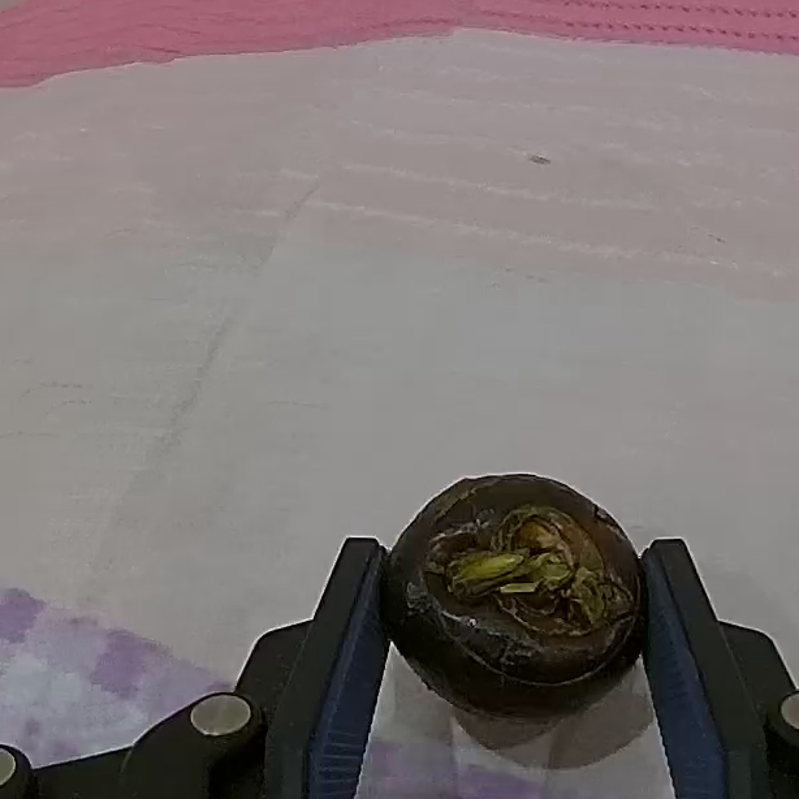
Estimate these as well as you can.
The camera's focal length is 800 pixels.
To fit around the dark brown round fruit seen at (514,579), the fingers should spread 0.036 m.
